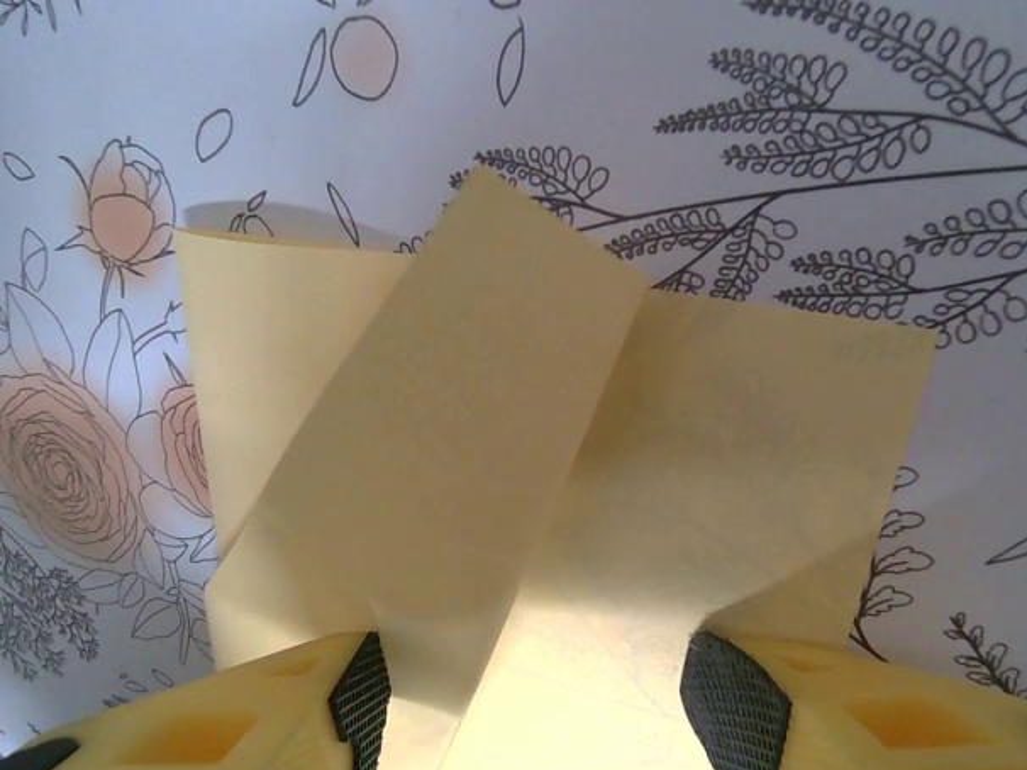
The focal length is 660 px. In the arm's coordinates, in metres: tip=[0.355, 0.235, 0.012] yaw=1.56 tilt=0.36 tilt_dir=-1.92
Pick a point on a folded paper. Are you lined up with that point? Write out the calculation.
Folded paper: at (509, 424)
Where the gripper would land: (562, 646)
Offset right in the image: about -0.006 m
Offset up in the image: about 0.035 m
Image right, in the arm's axes = (cos(yaw), sin(yaw)) = (cos(1.56), sin(1.56)) = (0.011, 1.000)
Image up, in the arm's axes = (-sin(yaw), cos(yaw)) = (-1.000, 0.011)
Move = offset right * image right + offset up * image up = -0.006 * (0.011, 1.000) + 0.035 * (-1.000, 0.011) = (-0.035, -0.006) m
Target = tip + move = (0.355, 0.235) + (-0.035, -0.006) = (0.320, 0.229) m
Distance to move = sqrt((-0.035)^2 + (-0.006)^2) = 0.036 m
Lined up (within 0.02 m)? 0.036 >= 0.02, so no
